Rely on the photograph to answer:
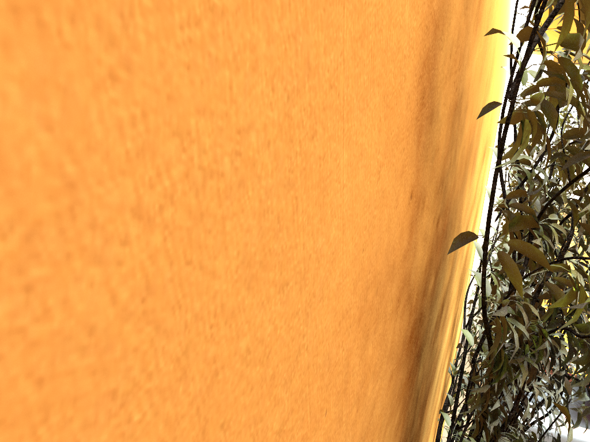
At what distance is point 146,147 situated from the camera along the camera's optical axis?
198 mm

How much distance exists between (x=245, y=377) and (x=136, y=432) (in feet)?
0.34

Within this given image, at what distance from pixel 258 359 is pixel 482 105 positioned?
165cm

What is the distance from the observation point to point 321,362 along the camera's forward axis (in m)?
0.47

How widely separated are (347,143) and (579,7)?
1121 millimetres

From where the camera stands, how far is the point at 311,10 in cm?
32

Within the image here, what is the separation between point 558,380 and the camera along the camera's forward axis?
136cm

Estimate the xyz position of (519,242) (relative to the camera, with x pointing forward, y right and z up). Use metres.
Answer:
(0.88, 0.39, -0.04)

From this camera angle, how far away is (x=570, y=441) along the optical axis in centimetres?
78

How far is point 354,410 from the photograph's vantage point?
636 millimetres

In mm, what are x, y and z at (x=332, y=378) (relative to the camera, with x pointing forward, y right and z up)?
(516, 38, -160)

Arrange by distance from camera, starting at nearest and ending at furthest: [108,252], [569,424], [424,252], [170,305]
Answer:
[108,252], [170,305], [569,424], [424,252]

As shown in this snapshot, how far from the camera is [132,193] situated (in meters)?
0.20

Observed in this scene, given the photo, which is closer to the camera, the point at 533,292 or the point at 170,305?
the point at 170,305

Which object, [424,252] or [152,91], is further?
[424,252]

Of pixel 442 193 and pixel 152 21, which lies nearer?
pixel 152 21

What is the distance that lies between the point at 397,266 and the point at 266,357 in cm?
44

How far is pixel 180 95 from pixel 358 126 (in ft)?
0.86

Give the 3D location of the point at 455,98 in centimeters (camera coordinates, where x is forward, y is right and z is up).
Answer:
(105, 33, 25)

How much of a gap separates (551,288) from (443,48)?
1.63 feet

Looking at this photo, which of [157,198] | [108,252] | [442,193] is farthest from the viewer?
[442,193]

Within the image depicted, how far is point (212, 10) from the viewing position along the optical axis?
0.22m

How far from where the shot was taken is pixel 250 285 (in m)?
0.30
